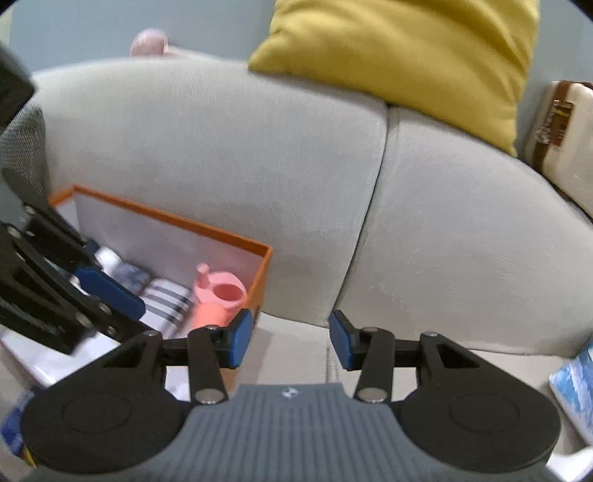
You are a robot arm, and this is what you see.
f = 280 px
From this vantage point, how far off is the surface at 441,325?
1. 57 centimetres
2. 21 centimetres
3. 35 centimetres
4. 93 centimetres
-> 3
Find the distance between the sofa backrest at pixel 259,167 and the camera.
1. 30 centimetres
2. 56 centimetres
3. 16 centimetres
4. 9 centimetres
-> 1
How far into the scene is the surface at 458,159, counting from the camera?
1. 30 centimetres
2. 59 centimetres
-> 1
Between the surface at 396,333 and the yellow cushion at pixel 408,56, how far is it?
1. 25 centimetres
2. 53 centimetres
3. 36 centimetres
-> 3
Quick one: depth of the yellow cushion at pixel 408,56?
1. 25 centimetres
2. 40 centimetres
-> 1
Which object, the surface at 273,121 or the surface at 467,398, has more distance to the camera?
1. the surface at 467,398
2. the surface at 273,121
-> 2
